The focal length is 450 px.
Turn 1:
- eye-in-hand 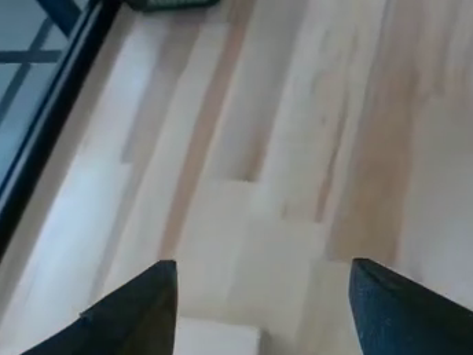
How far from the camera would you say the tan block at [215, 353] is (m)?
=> 0.239 meters
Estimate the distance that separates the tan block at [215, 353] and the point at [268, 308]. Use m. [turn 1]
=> 0.038 meters
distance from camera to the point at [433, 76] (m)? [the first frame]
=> 0.290 meters
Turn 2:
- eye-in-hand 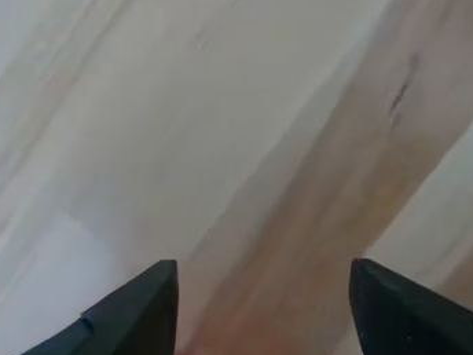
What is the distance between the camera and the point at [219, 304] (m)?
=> 0.142 meters
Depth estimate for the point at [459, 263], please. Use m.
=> 0.138 meters
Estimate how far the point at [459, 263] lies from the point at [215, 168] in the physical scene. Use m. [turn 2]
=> 0.082 meters
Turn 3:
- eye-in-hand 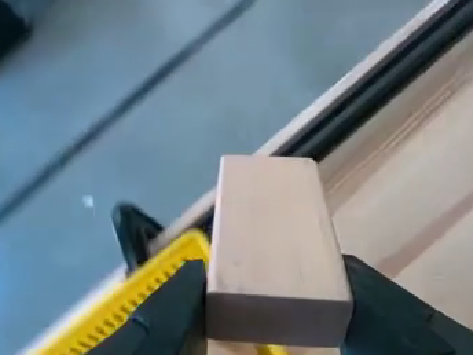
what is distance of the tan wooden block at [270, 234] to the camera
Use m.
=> 0.105 meters
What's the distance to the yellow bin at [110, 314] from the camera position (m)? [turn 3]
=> 0.264 meters
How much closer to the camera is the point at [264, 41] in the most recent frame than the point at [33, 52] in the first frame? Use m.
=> 0.260 meters
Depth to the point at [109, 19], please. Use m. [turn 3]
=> 2.187 meters
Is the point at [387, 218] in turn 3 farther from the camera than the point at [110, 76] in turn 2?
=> yes
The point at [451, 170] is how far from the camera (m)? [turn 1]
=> 0.256 meters
